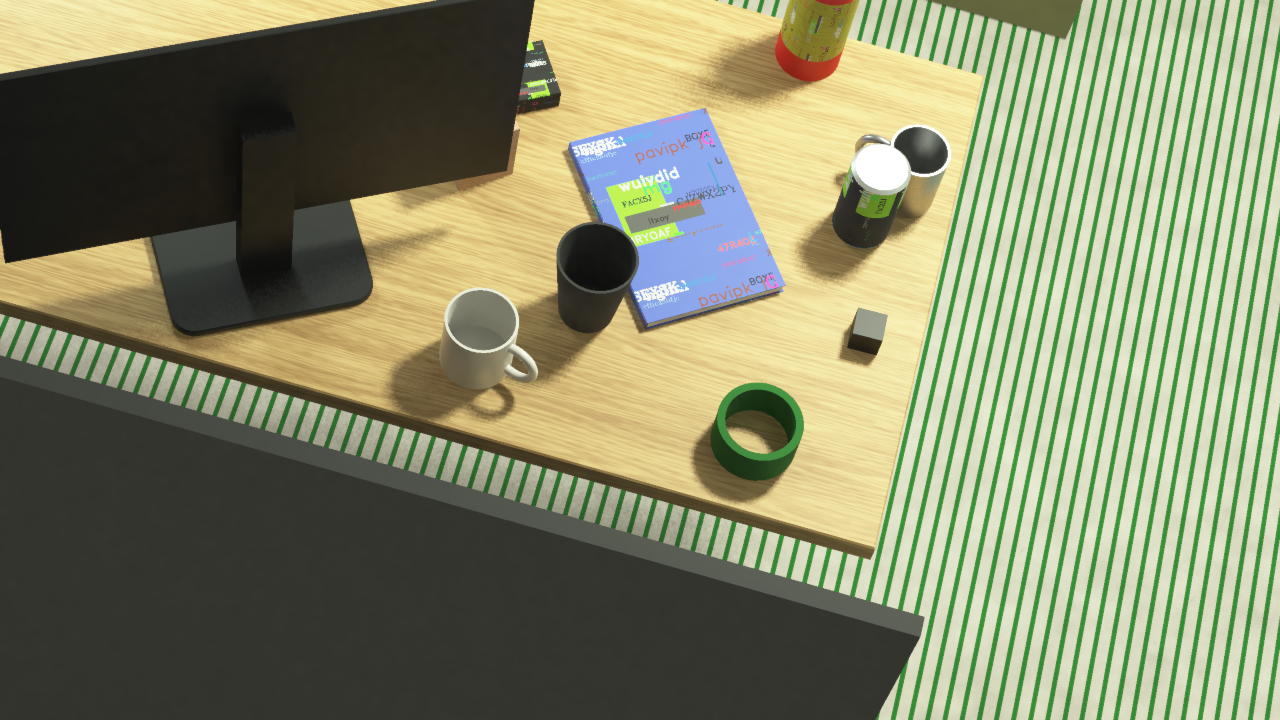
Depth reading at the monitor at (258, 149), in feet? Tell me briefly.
Its depth is about 9.3 feet.
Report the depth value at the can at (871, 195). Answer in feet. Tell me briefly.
It's about 10.1 feet away.
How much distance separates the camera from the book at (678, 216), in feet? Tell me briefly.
10.4 feet from the camera.
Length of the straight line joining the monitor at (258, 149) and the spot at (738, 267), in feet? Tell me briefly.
The distance is about 1.9 feet.
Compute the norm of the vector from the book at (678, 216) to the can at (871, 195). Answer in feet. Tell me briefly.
roughly 0.7 feet
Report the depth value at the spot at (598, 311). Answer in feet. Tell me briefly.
Estimated at 10.0 feet.
